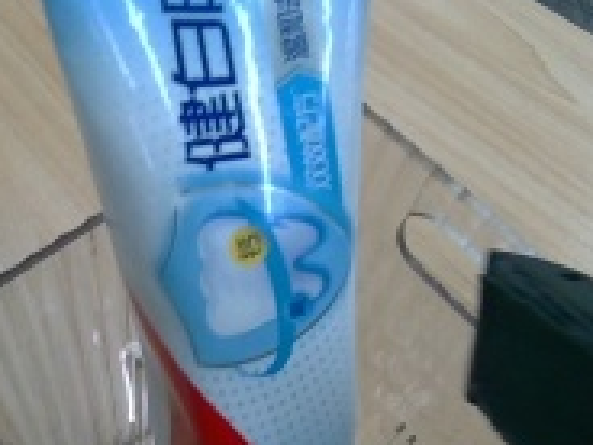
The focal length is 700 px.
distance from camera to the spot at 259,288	10 centimetres
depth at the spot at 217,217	10 centimetres
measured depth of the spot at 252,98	10 centimetres
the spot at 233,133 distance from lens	10 centimetres
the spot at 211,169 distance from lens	10 centimetres
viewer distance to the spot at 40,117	27 centimetres
